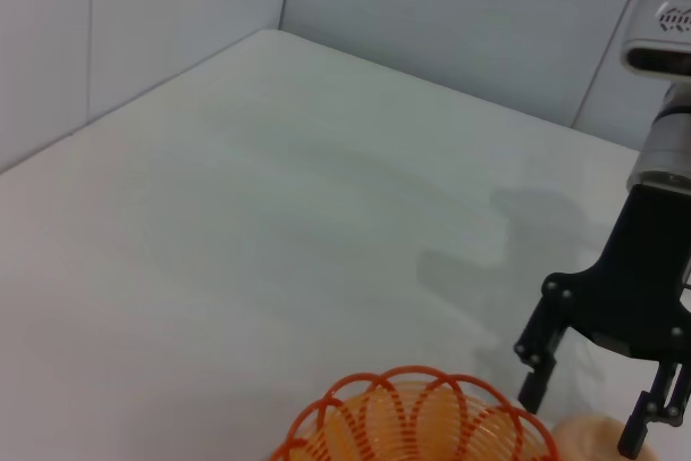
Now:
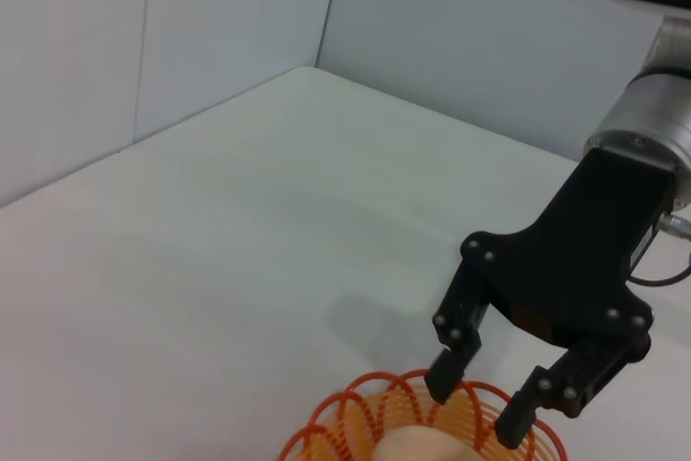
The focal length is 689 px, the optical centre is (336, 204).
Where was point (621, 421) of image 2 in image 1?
[607, 402]
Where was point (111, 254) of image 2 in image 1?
[67, 253]
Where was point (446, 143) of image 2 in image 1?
[418, 108]
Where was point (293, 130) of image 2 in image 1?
[258, 101]
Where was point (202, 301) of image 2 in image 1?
[168, 300]
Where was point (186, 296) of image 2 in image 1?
[151, 296]
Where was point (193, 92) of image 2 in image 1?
[149, 65]
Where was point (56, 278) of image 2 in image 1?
[7, 284]
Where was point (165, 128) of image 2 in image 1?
[120, 106]
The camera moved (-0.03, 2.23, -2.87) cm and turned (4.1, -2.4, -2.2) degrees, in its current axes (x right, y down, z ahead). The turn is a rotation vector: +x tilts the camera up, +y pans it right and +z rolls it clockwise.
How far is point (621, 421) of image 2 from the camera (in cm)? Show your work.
Same point in image 1: (607, 402)
Lens distortion: small
Without the rotation = (607, 402) rotated by (-4.1, 2.4, 2.2) degrees = (639, 472)
Parallax in y = 472 - 421 = 51 px
Pixels from centre = 472 - 204 = 268 px
Depth = (focal length · move down - pixels from centre · move ahead) / parallax = (689 · 2.23 - 268 · (-2.87)) / 51 = (1536.47 - (-769.16)) / 51 = 2305.63 / 51 = 45.2 cm
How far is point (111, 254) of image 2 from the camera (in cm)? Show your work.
Same point in image 1: (67, 253)
Lens distortion: small
Without the rotation = (67, 253) rotated by (-4.1, 2.4, 2.2) degrees = (95, 292)
Parallax in y = 292 - 254 = 38 px
Pixels from centre = 292 - 204 = 88 px
Depth = (focal length · move down - pixels from centre · move ahead) / parallax = (689 · 2.23 - 88 · (-2.87)) / 38 = (1536.47 - (-252.56)) / 38 = 1789.03 / 38 = 47.1 cm
